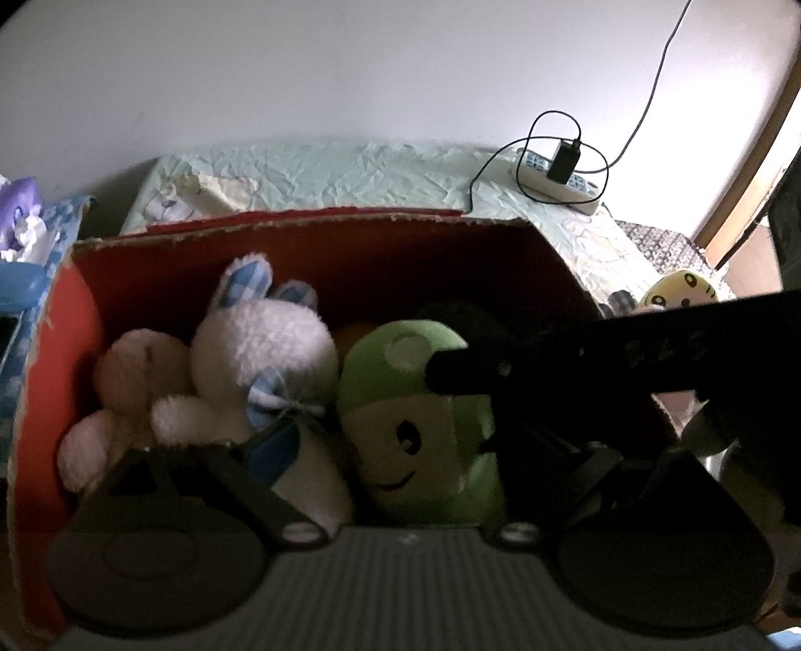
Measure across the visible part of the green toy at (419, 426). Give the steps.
Actual size ≈ 6.3 cm
Edges: (346, 436), (492, 418)
Size in pixels = √((492 - 346)² + (436 - 418)²) = 147 px
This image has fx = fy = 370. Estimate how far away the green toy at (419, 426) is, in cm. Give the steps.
Depth = focal length × actual size / size in pixels = 370 × 6.3 / 147 = 15.9 cm
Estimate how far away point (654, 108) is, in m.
0.64
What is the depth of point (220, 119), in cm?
44.2
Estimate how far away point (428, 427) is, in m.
0.14
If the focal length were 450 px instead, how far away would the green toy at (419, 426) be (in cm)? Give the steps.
Depth = focal length × actual size / size in pixels = 450 × 6.3 / 147 = 19.3 cm
